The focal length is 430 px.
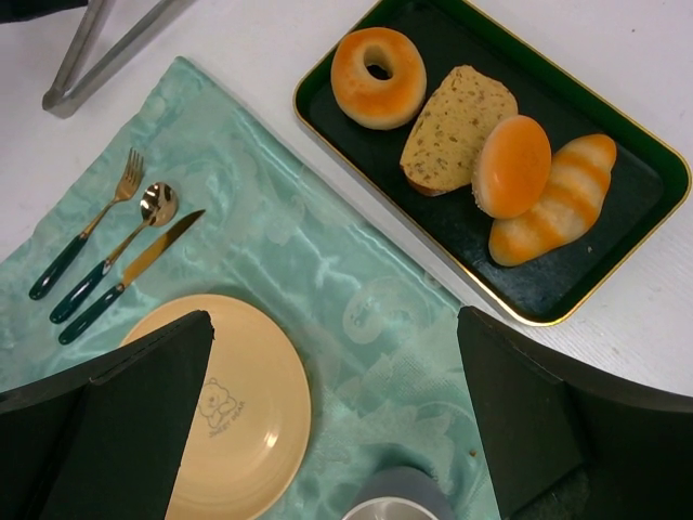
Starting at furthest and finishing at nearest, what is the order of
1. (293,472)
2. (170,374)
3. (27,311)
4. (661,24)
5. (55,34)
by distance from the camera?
(55,34) > (27,311) > (661,24) > (293,472) > (170,374)

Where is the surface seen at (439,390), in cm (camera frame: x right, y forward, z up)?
(7.6, 35.7, -10.6)

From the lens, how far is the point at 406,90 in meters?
0.36

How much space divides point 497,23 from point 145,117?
0.36 metres

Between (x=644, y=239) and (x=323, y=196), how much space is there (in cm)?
26.6

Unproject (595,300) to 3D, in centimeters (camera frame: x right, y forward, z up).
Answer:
(20.2, 34.8, -3.1)

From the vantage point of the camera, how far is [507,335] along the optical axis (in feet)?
0.36

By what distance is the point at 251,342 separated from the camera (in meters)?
0.39

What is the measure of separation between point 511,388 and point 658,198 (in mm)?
345

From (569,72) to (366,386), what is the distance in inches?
13.07

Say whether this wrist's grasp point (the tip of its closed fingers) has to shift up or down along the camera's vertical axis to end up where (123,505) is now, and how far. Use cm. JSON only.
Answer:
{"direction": "down", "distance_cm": 3.5}

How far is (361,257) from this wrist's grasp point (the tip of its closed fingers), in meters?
0.23

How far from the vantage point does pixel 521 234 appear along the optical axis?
332 mm

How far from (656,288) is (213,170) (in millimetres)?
408

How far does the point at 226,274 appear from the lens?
1.340ft

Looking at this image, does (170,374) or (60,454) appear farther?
(170,374)

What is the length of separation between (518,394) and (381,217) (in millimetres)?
309

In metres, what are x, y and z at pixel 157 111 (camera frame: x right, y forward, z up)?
(-0.202, 0.450, 0.161)

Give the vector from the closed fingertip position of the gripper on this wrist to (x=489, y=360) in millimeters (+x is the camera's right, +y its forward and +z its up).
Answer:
(42, -37, -6)

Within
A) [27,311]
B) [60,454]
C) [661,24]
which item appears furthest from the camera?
[27,311]

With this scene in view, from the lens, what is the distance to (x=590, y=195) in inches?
12.80

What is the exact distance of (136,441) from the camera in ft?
0.33

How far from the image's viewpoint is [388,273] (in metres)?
0.38

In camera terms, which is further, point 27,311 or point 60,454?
point 27,311

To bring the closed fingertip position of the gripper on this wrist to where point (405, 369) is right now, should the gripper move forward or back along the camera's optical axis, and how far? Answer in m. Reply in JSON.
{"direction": "forward", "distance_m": 0.216}

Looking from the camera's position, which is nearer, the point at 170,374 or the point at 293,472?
the point at 170,374

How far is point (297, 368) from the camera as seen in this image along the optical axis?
36.4cm
